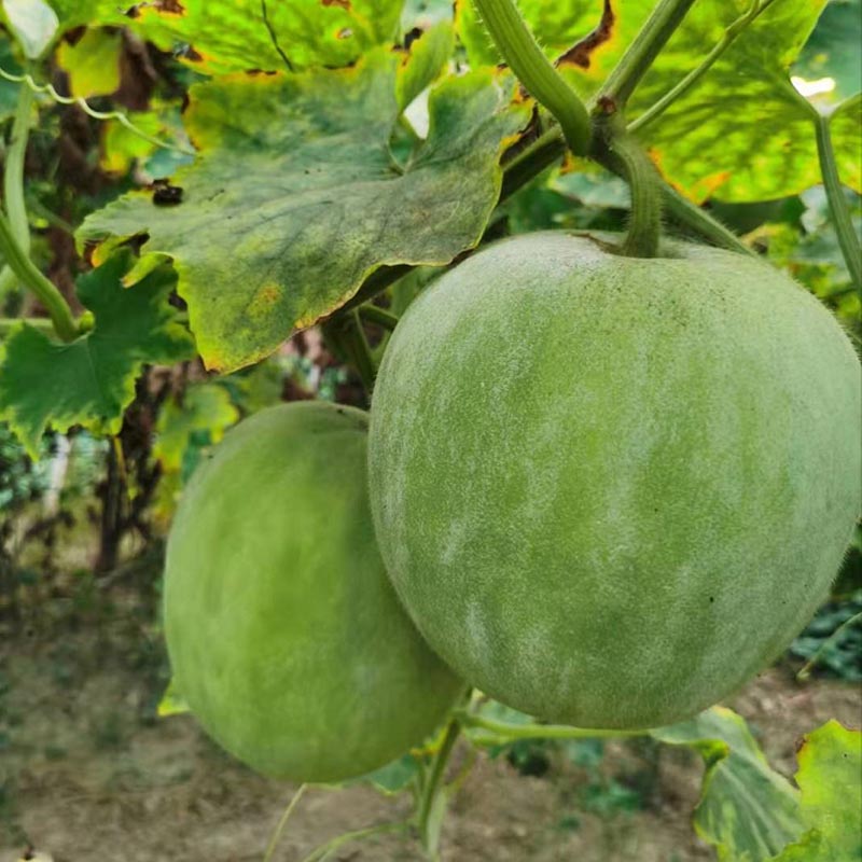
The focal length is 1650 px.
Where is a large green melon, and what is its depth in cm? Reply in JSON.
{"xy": [294, 606], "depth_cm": 78.9}
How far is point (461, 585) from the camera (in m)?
0.636
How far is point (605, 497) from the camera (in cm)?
60.5
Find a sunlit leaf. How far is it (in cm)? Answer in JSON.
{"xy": [314, 197], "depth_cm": 72.9}
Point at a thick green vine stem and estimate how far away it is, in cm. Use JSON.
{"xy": [637, 182], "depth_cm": 66.5}
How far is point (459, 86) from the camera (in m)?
0.734
